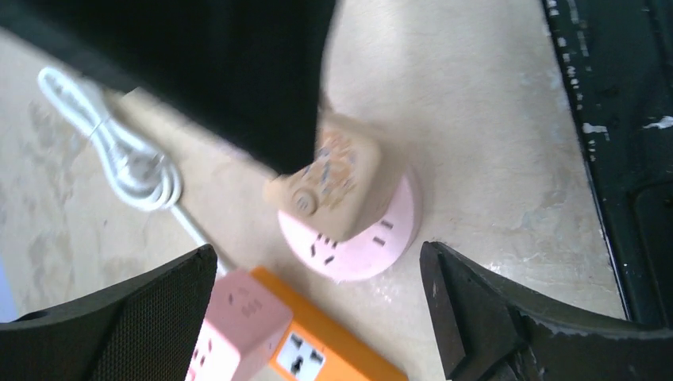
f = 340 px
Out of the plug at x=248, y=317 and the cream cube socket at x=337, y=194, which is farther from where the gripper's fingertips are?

The plug

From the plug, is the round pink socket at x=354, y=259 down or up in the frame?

Up

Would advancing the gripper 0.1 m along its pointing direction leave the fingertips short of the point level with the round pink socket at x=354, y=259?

No

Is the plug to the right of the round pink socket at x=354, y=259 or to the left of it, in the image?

Left

